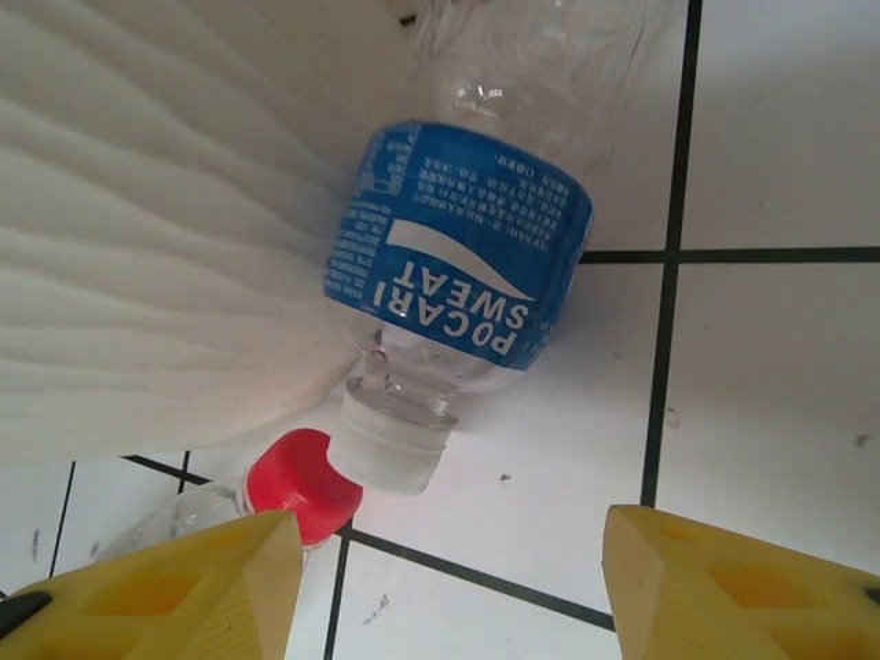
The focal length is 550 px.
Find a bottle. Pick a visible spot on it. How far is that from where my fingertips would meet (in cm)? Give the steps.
Where the fingertips would meet: pixel (451, 536), depth ≈ 9.3 cm
Bottle: pixel (469, 213), depth ≈ 11.7 cm
Ahead = object depth − fingertip depth = 11.7 − 9.3 = 2.4 cm
Right of the fingertips ≈ 0.4 cm
Down from the fingertips ≈ -6.1 cm
Distance = √(ahead² + right² + down²) = √(2.4² + 0.4² + (-6.1)²) = 6.6 cm
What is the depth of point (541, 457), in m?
0.160
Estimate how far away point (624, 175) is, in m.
0.160
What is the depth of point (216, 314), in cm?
14.0
